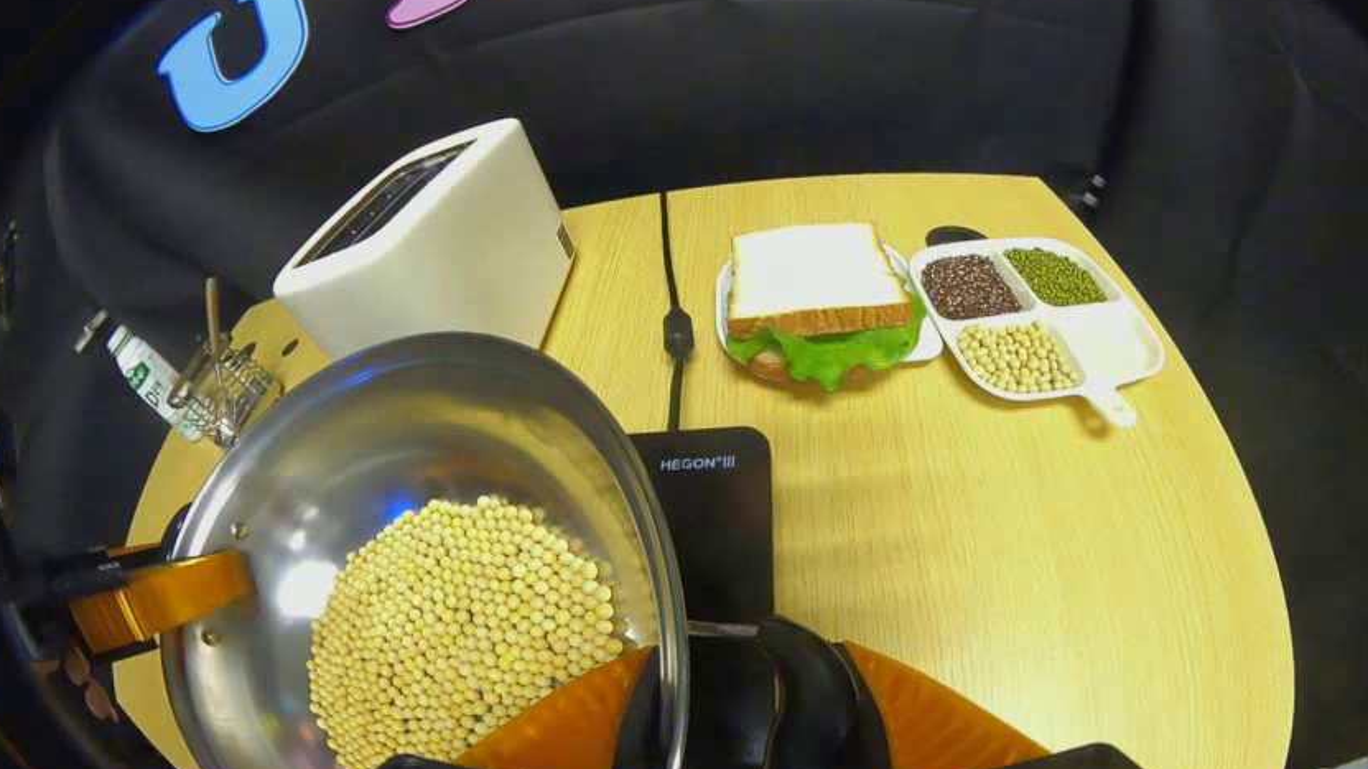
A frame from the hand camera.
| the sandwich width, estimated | 10.7 cm |
